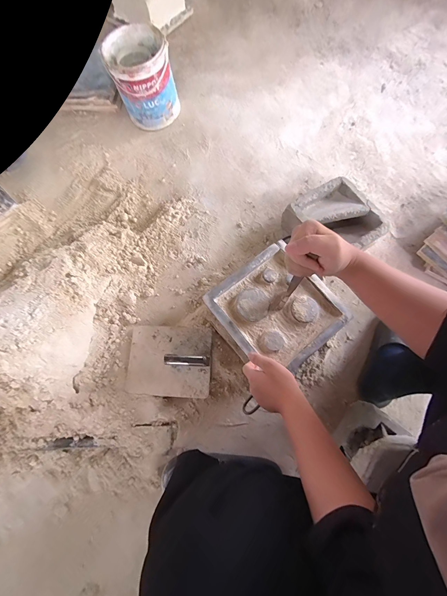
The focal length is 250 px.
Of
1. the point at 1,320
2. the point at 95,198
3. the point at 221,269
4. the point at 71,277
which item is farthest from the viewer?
the point at 95,198

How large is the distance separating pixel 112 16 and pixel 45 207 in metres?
0.794

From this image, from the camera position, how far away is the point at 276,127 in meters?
0.819

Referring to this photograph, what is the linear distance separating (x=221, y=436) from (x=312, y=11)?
4.990ft

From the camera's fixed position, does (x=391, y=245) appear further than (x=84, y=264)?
Yes

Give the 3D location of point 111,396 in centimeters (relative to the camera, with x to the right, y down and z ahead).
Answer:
(-26.7, 23.4, 61.1)

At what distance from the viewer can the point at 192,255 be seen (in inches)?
28.36

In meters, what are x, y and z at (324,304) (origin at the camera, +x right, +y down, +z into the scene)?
(0.227, 0.015, 0.574)

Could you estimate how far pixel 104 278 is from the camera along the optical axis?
2.142 feet

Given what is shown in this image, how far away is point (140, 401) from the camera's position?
607 mm

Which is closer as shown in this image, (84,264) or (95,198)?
(84,264)

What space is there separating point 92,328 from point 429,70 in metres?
1.440

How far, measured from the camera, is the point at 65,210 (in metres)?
0.780

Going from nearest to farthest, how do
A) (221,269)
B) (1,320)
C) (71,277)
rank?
(1,320), (71,277), (221,269)

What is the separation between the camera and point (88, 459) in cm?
57.8

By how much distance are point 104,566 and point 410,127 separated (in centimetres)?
147.2

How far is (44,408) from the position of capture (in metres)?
0.551

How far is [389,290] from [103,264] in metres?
0.626

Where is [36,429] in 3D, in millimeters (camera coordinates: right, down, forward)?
(-407, 286, 557)

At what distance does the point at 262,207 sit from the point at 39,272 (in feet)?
1.998

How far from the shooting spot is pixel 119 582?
534 millimetres

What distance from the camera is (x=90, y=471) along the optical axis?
57.4 centimetres

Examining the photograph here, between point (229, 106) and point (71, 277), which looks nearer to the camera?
point (71, 277)
